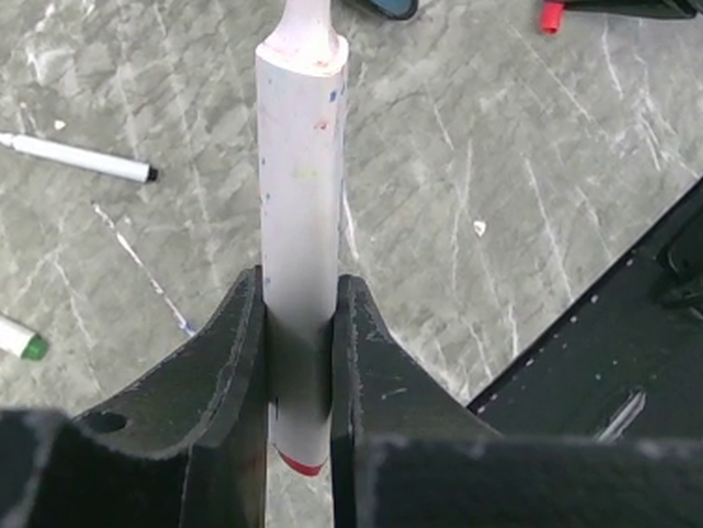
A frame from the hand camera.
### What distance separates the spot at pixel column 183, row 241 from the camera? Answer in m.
Roughly 0.385 meters.

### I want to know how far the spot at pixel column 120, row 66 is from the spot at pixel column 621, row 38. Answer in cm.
Roughly 33.9 centimeters.

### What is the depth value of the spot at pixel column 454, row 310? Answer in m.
Roughly 0.428 meters.

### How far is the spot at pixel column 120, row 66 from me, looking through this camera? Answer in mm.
Roughly 388 millimeters.

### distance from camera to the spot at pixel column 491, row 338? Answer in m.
Roughly 0.433 meters.

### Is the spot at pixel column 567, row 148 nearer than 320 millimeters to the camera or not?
Nope.

